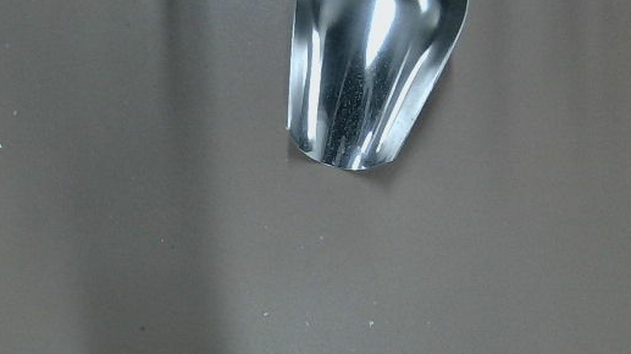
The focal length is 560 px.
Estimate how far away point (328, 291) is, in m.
0.358
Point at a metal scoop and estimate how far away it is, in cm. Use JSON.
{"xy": [374, 42], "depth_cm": 33.2}
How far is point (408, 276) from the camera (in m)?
0.358
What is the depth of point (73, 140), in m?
0.357
